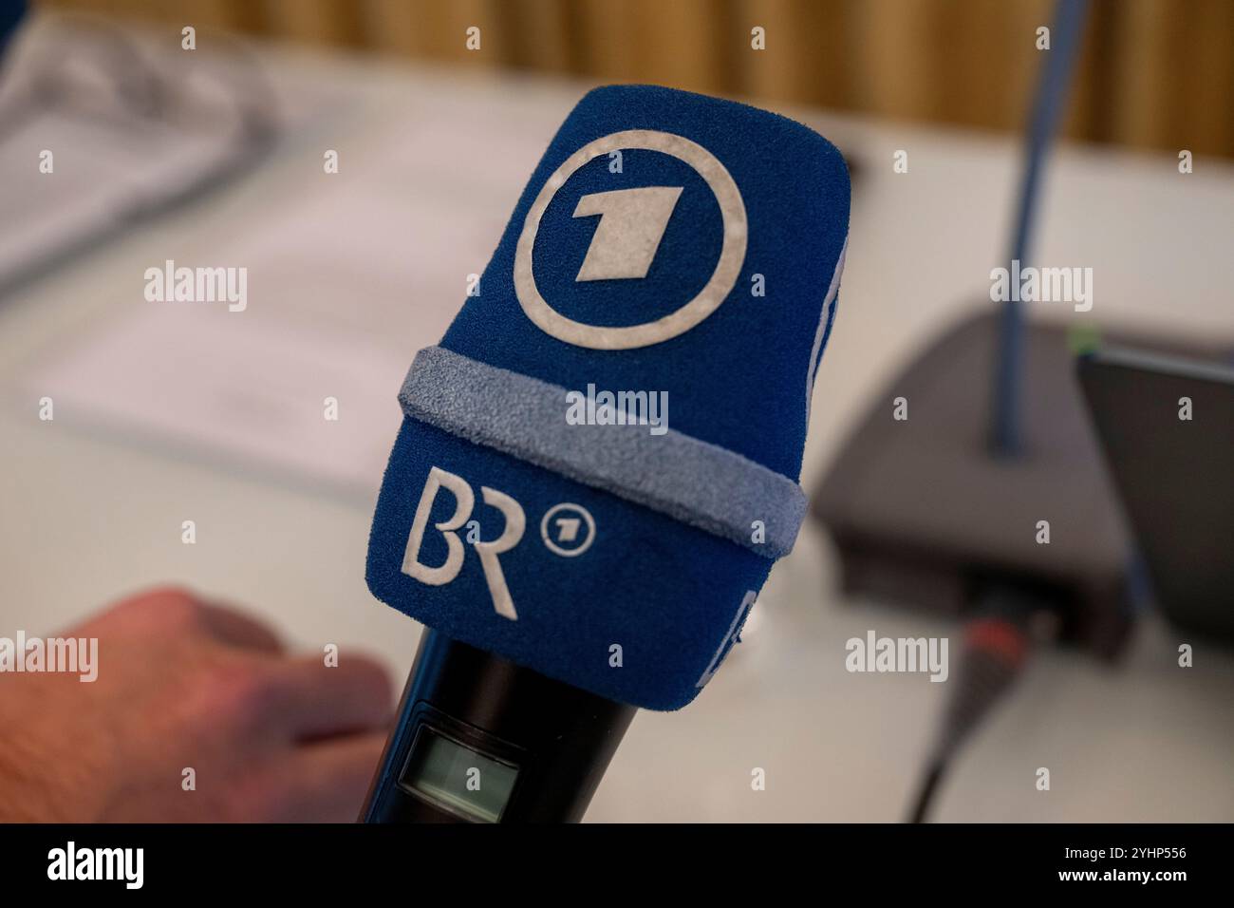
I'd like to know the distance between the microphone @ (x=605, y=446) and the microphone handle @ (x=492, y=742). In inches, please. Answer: 2.8 inches
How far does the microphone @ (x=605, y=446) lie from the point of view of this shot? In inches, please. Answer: 13.8 inches
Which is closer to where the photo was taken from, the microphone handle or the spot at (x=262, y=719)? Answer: the microphone handle
